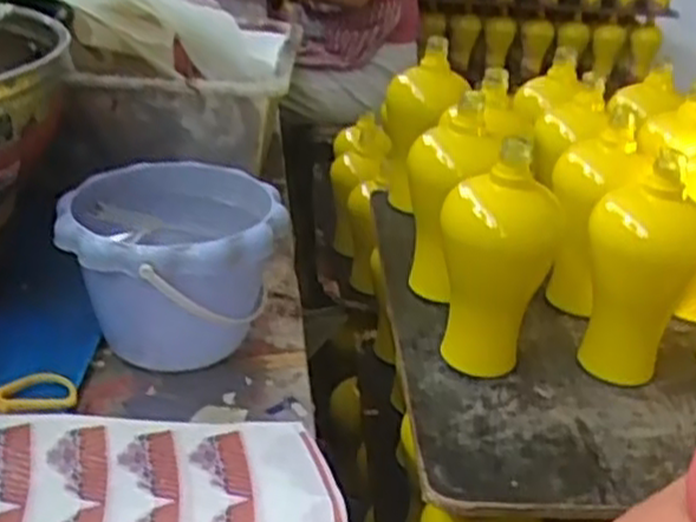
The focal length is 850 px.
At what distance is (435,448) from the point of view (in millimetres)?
666

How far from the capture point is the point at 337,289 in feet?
4.620

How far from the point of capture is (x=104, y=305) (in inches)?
22.94

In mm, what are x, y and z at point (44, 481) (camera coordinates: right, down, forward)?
(-180, 131, 503)

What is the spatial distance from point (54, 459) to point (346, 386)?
77.2 centimetres

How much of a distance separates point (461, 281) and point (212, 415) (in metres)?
0.277

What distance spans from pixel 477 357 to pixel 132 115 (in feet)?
1.362

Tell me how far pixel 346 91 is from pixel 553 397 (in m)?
1.608

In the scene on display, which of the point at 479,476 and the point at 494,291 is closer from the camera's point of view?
the point at 479,476

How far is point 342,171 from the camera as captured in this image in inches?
58.37

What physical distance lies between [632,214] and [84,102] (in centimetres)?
49.8

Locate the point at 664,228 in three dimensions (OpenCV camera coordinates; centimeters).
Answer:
(26.6, -2.7, 71.1)

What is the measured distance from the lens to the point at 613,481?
66.0 centimetres

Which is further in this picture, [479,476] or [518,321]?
[518,321]

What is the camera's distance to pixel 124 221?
25.87 inches

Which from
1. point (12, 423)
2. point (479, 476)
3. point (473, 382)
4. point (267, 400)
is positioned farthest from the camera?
point (473, 382)

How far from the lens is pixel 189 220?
67.5 centimetres

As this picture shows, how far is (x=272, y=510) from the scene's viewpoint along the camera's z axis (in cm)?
49.5

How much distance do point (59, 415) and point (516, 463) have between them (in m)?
0.346

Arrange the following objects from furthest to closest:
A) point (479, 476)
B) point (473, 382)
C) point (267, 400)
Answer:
point (473, 382) > point (479, 476) > point (267, 400)

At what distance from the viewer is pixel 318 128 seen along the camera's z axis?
2.340m

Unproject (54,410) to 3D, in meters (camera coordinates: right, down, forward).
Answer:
(-0.188, 0.096, 0.544)

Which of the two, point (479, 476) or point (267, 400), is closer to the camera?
point (267, 400)
